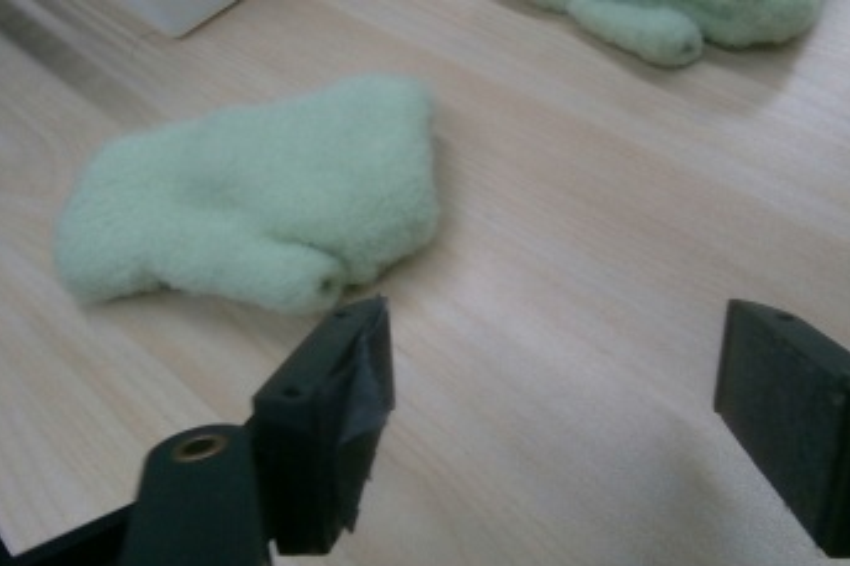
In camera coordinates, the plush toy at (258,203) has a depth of 0.146 meters.
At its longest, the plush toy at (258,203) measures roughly 0.109 meters.
